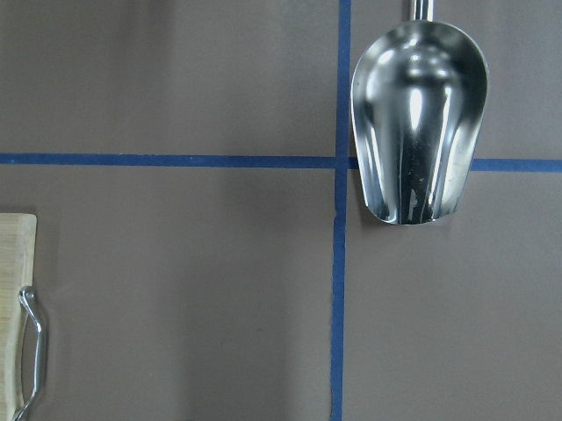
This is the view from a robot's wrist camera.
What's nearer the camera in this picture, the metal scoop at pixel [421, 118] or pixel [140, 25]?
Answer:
the metal scoop at pixel [421, 118]
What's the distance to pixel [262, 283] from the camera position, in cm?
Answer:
~33.3 centimetres
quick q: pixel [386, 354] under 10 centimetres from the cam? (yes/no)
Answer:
no
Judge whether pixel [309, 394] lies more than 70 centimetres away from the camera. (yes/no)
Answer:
no
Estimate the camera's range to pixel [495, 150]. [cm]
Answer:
~32.5 centimetres
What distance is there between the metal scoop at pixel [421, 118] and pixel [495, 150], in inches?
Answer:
~2.9 inches
